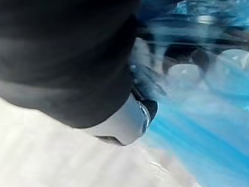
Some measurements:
Please tell me whether the spot at (x=60, y=79) or the spot at (x=64, y=180) is farther from the camera.
The spot at (x=64, y=180)

Please tell me whether the spot at (x=77, y=68) or the spot at (x=211, y=88) is farther from the camera.
The spot at (x=211, y=88)

Please tell me whether the spot at (x=86, y=104) or the spot at (x=229, y=76) is farther from the camera.
The spot at (x=229, y=76)

distance from the spot at (x=64, y=180) to the spot at (x=229, y=76)?
Approximately 42.6 in

